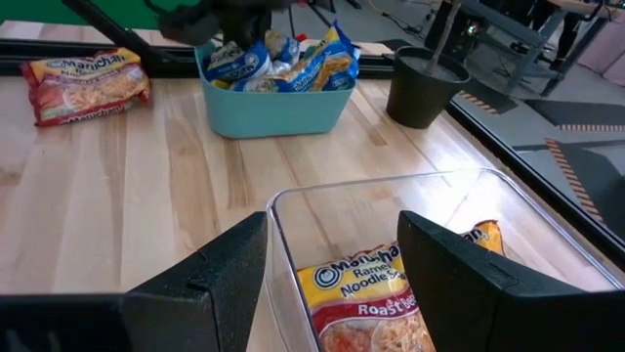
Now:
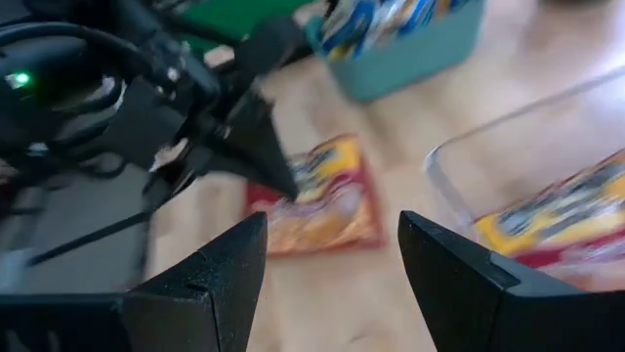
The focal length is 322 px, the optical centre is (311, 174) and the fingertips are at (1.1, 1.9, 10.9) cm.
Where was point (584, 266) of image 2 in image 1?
[369, 319]
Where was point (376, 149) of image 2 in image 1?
[226, 185]
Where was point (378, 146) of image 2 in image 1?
[228, 183]
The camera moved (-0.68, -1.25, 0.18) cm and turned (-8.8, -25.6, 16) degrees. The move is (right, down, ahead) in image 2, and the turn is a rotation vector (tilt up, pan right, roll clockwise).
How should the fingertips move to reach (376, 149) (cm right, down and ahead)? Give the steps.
In image 1: (226, 185)
Lens distortion: small
With the camera's turn undone = (226, 185) rotated by (8.8, 25.6, -16) degrees = (370, 138)
Shift in y = 138 - 149 = -11 px
Pixels from centre = 138 - 174 = -36 px
Depth = (focal length × move down - pixels from centre × move ahead) / shift = (322 × (-1.25) - (-36) × 0.18) / (-11) = (-402.5 - (-6.48)) / (-11) = -396.02 / (-11) = 36.0 cm
Right of the camera = (x - centre x) × depth / focal length = (376 - 311) × 36.0 / 322 = 7.3 cm
Down from the camera = (y - centre y) × depth / focal length = (149 - 174) × 36.0 / 322 = -2.8 cm
Offset = (right, down, depth) - fingertips = (7.3, -2.8, 36.0) - (1.1, 1.9, 10.9) = (6.2, -4.7, 25.1) cm
Between the fingers? no
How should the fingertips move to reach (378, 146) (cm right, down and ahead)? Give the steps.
In image 1: (228, 183)
Lens distortion: small, but the point shifts too little to triangulate reliably
Estimated depth ≈ 35.9 cm
Right of the camera = (x - centre x) × depth / focal length = (378 - 311) × 35.9 / 322 = 7.5 cm
Down from the camera = (y - centre y) × depth / focal length = (146 - 174) × 35.9 / 322 = -3.1 cm
Offset = (right, down, depth) - fingertips = (7.5, -3.1, 35.9) - (1.1, 1.9, 10.9) = (6.4, -5.0, 25.0) cm
Between the fingers? no
